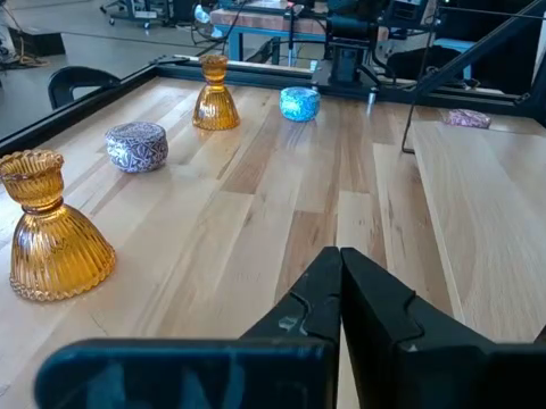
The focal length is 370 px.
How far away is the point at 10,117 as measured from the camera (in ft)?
8.654

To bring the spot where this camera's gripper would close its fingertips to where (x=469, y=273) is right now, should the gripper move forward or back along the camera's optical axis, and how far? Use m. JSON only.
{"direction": "forward", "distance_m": 0.132}

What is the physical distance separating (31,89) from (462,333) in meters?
3.742

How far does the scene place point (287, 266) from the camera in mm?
306

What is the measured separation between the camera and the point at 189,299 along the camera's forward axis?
275 millimetres

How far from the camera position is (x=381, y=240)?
33.5 cm

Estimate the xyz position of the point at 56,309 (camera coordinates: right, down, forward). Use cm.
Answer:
(-14.7, 7.2, 26.5)

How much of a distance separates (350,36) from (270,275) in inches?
20.07

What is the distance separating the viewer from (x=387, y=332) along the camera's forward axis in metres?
0.062

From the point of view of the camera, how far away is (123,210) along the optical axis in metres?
0.365

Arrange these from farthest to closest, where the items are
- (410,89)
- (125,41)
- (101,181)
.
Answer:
(125,41) → (410,89) → (101,181)

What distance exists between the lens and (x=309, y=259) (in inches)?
12.32

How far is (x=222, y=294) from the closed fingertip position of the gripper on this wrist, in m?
0.186

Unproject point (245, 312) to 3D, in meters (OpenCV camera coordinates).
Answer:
(-0.019, 0.077, 0.264)

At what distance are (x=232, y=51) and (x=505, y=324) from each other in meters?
1.710

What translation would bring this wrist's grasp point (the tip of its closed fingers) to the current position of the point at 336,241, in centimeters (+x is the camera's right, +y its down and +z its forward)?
(3.8, 1.4, 22.6)

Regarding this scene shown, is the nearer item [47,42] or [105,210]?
[105,210]

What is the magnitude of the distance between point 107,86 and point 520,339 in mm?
637

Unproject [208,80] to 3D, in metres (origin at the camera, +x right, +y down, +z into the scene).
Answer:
(-0.089, -0.176, 0.531)

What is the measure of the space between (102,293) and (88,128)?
1.040ft

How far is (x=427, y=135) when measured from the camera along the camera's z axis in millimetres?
440

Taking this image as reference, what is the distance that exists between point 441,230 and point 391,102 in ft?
1.518

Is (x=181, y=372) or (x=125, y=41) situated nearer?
(x=181, y=372)

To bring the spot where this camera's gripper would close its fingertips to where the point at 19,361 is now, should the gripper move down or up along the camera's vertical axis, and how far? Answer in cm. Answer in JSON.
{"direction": "down", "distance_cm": 7.4}

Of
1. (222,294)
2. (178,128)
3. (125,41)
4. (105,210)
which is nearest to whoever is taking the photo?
(222,294)

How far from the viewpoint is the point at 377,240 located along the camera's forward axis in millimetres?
335

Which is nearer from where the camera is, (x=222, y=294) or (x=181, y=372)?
(x=181, y=372)
